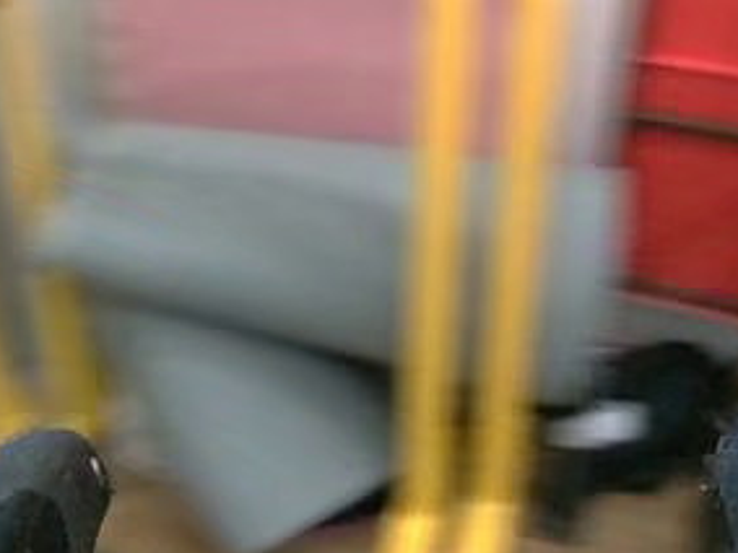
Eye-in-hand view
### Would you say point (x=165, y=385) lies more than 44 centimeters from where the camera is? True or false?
True

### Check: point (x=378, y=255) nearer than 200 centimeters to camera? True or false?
True

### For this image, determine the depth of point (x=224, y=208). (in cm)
99.2 centimeters

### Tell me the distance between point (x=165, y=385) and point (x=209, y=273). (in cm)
12.8 centimeters

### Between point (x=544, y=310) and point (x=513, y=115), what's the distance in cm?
22.0 centimeters

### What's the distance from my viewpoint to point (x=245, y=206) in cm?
99.5 centimeters

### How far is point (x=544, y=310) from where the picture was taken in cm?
101.3 centimeters

